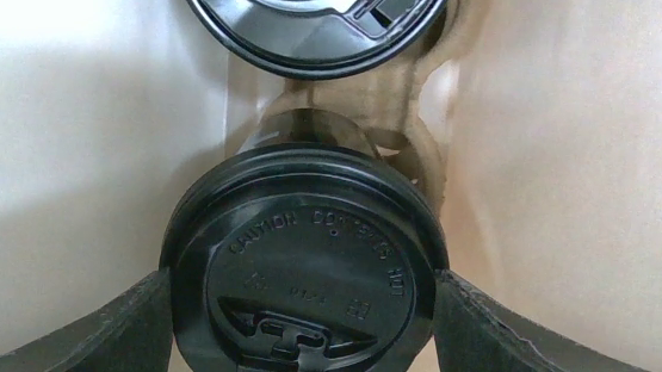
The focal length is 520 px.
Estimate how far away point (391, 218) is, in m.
0.137
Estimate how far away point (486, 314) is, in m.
0.107
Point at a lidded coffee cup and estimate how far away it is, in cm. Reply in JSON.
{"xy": [305, 276], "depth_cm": 14.5}
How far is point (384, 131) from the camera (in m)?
0.227
